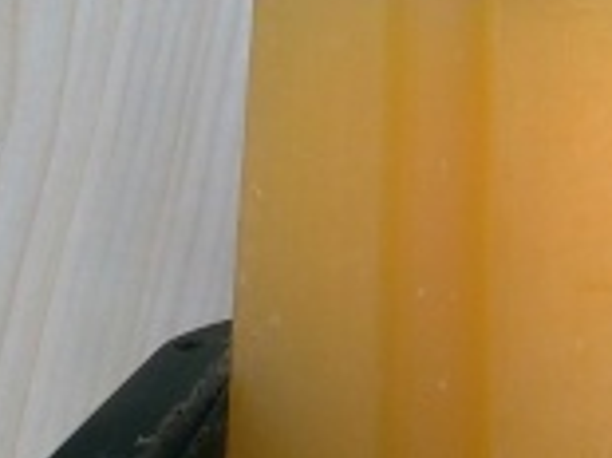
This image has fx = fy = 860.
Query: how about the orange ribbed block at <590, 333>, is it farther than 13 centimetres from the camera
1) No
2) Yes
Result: 1
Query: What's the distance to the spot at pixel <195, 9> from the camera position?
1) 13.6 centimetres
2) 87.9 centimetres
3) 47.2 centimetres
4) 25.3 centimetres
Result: 4
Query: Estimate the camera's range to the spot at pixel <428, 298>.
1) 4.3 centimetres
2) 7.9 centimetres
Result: 2
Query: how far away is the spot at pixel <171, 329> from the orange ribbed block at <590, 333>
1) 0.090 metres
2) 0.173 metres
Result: 2
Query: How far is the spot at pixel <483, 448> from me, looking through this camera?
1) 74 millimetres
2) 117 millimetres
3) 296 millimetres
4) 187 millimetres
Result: 1
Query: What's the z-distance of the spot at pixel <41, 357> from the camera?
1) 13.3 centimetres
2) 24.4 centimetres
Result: 2
